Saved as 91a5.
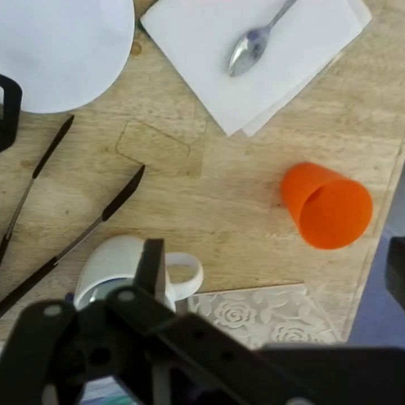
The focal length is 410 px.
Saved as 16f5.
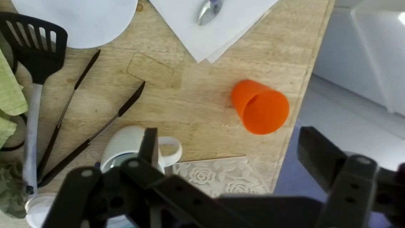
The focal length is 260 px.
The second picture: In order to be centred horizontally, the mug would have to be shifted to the right.
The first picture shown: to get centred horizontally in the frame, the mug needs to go right.
